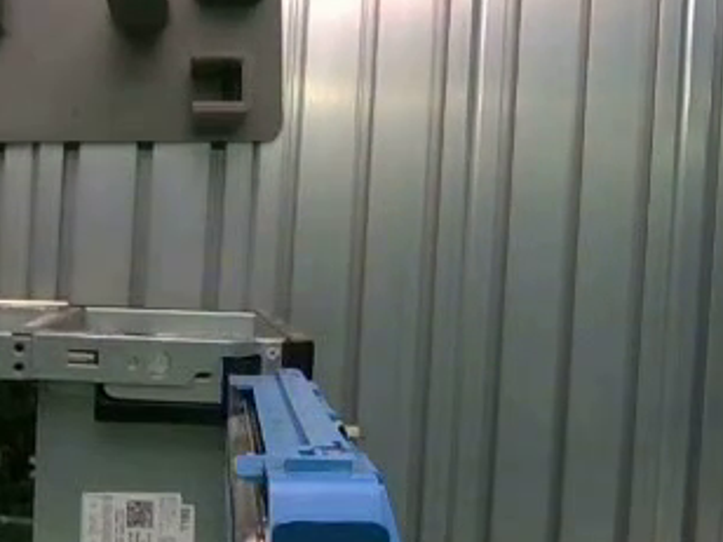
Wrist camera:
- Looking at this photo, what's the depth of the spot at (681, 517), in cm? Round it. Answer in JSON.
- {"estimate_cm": 55}
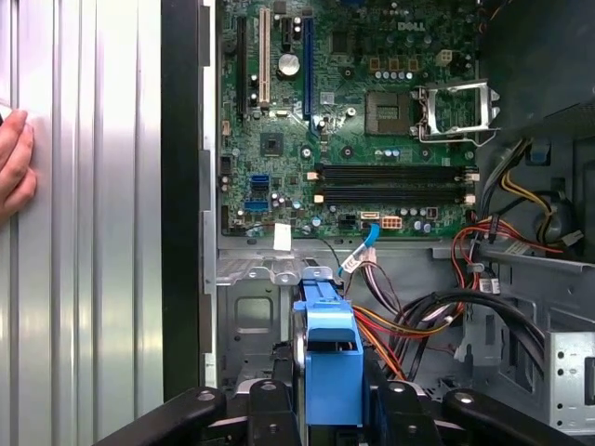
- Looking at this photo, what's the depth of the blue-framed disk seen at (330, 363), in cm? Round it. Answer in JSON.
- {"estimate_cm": 13}
